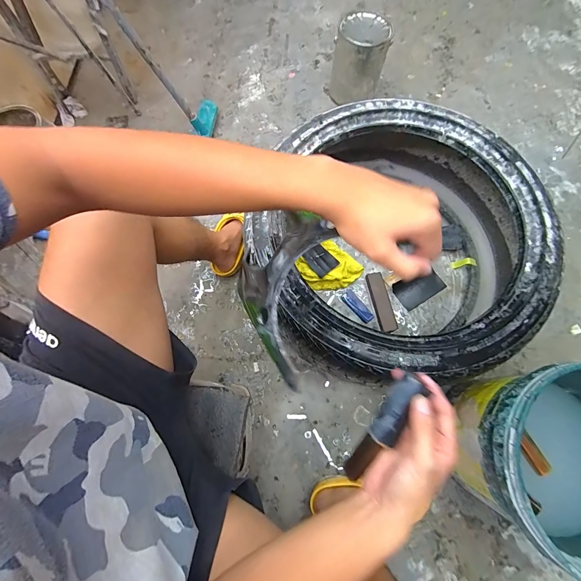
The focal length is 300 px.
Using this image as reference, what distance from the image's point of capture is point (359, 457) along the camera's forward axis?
13.14 inches

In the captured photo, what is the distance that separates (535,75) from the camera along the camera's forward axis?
1.11 meters

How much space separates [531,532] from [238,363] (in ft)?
2.01

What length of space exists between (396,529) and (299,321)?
0.34 meters

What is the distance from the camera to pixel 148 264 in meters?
0.43

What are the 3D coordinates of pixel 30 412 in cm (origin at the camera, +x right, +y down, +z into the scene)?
(-18.2, 8.5, 21.1)

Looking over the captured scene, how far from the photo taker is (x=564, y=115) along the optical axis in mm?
1050

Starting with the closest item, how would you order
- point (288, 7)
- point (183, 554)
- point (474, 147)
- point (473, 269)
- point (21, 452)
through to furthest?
point (21, 452) → point (183, 554) → point (474, 147) → point (473, 269) → point (288, 7)

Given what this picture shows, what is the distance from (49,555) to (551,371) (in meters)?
0.63

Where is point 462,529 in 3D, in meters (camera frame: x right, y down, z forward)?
(0.380, 0.527, 0.668)

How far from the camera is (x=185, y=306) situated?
827mm

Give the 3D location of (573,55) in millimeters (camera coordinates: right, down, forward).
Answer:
(1079, -897, 1154)

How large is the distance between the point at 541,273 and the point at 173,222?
0.70 meters

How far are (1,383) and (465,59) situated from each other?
1.58 metres

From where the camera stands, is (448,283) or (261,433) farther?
(448,283)

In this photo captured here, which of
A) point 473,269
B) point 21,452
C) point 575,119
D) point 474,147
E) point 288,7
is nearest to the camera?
point 21,452

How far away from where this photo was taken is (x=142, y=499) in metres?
0.31

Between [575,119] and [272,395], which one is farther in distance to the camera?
[575,119]

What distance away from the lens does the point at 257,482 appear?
0.70 m

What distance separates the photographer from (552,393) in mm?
670

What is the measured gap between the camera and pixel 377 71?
3.131 feet

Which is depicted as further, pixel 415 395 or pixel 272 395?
pixel 272 395

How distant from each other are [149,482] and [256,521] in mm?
157
